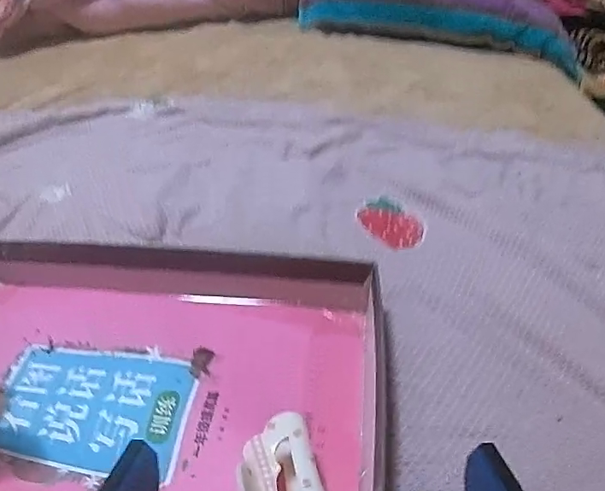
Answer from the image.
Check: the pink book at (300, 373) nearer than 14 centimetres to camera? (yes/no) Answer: No.
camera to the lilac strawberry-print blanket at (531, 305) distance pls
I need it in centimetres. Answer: Close to 34.0 centimetres.
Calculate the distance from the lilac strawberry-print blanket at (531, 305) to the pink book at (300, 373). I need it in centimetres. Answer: They're about 17.0 centimetres apart.
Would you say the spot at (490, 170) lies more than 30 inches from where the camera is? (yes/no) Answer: No.
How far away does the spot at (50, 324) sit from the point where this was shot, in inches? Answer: It's 12.8 inches away.
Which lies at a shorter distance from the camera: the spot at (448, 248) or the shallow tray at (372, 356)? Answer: Looks like the shallow tray at (372, 356).
